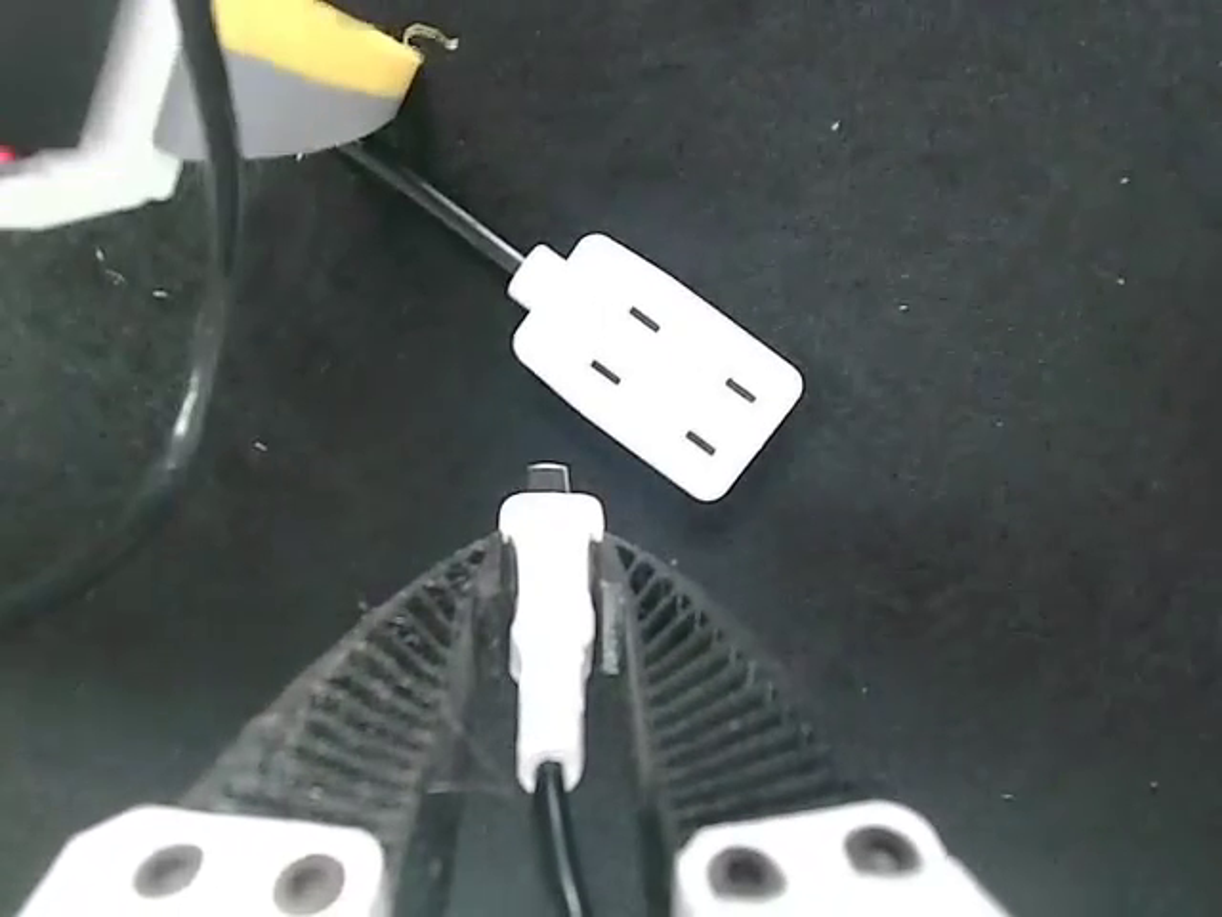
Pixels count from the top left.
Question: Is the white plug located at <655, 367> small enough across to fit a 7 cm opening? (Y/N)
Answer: Y

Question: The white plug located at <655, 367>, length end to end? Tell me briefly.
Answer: Maybe 5.5 cm.

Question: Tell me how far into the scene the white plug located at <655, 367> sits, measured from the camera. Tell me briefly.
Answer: 15.7 cm, roughly.

